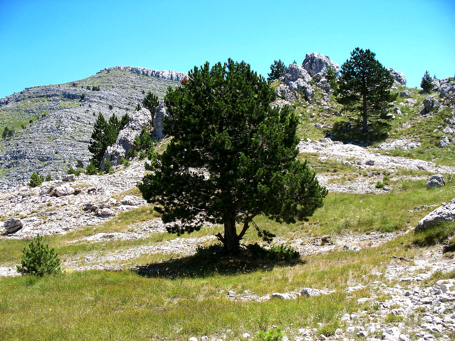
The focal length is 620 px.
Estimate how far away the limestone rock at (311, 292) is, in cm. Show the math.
Edges: (300, 291), (320, 293)
True span ≈ 35.6 cm
Span in the image = √((320 - 300)² + (293 - 291)²) = 20 px
Distance = focal length · true span / span in the image = 620 · 35.6 / 20 = 1103.6 cm
